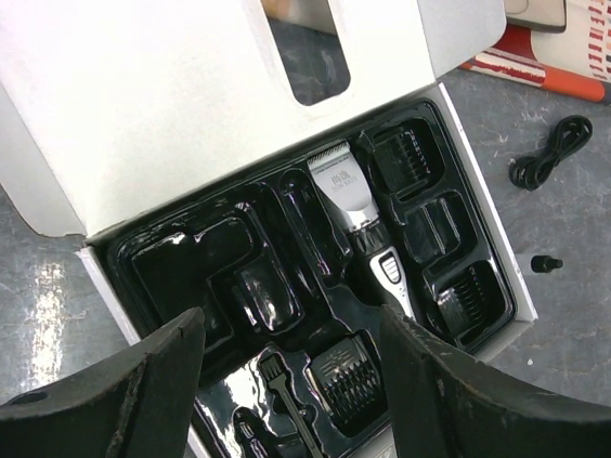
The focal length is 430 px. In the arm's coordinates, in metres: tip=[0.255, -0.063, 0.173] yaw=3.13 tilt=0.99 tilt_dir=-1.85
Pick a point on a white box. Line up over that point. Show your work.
White box: at (80, 97)
Where the gripper would land: (207, 301)
Gap right in the image ≈ -0.076 m
Gap up in the image ≈ 0.102 m
Image right, in the arm's axes = (cos(yaw), sin(yaw)) = (cos(3.13), sin(3.13)) = (-1.000, 0.012)
Image up, in the arm's axes = (-sin(yaw), cos(yaw)) = (-0.012, -1.000)
Move = gap right × image right + gap up × image up = -0.076 × (-1.000, 0.012) + 0.102 × (-0.012, -1.000) = (0.075, -0.103) m
Target = tip + move = (0.255, -0.063) + (0.075, -0.103) = (0.330, -0.166) m
Length of the move = √(0.075² + (-0.103)²) = 0.127 m
Lined up before the move (within 0.02 m)? 0.127 ≥ 0.02, so no
